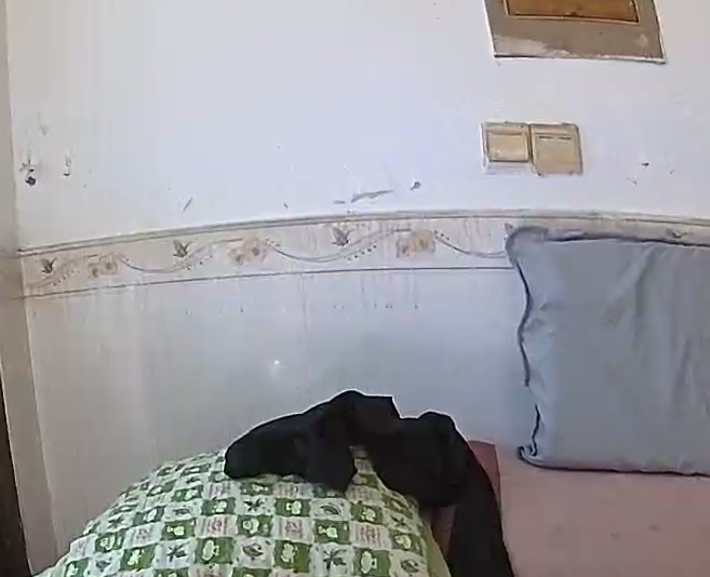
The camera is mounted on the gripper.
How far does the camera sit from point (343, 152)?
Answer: 1.161m
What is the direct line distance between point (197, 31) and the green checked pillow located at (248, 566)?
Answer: 0.964m
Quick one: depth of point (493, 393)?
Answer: 1.130m
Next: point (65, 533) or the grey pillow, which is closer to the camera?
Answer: the grey pillow
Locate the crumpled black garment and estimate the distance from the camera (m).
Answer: (412, 456), 0.898m
